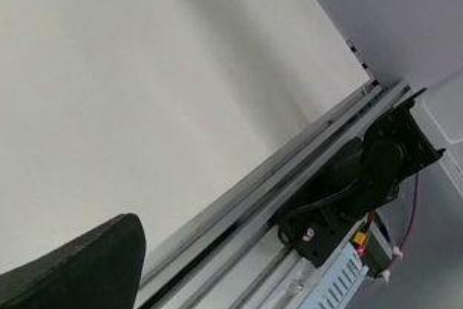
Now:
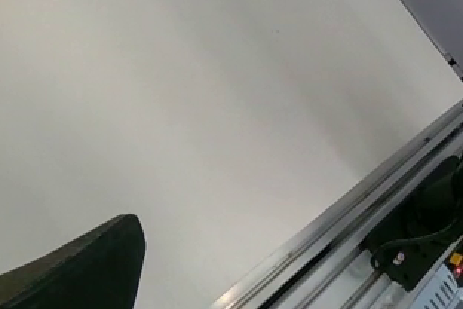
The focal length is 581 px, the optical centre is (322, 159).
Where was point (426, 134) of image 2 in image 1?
[329, 116]
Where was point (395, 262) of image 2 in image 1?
[305, 238]
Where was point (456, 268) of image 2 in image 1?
[360, 246]
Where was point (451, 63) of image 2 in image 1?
[353, 49]
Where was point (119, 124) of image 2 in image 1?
[13, 78]
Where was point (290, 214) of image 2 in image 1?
[199, 187]
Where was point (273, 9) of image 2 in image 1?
out of view
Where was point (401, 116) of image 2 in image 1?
[307, 96]
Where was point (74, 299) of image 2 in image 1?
on the gripper
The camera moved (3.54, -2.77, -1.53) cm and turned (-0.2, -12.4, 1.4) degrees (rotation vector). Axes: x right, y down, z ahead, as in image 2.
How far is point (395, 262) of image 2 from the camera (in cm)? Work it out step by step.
In image 1: (305, 238)
Lens distortion: small
With the camera's turn undone = (305, 238) rotated by (0.2, 12.4, -1.4) degrees = (434, 236)
Parallax in x = 434 - 395 = 39 px
Pixels from centre = 434 - 322 = 112 px
Depth = (focal length * move right - pixels from centre * move ahead) / parallax = (581 * 3.54 - 112 * (-1.53)) / 39 = (2056.74 - (-171.36)) / 39 = 2228.1 / 39 = 57.1 cm
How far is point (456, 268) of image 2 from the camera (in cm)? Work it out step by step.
In image 1: (360, 246)
Lens distortion: small
With the camera's turn undone = (360, 246) rotated by (0.2, 12.4, -1.4) degrees = (492, 245)
Parallax in x = 492 - 456 = 36 px
Pixels from centre = 492 - 322 = 170 px
Depth = (focal length * move right - pixels from centre * move ahead) / parallax = (581 * 3.54 - 170 * (-1.53)) / 36 = (2056.74 - (-260.1)) / 36 = 2316.84 / 36 = 64.4 cm
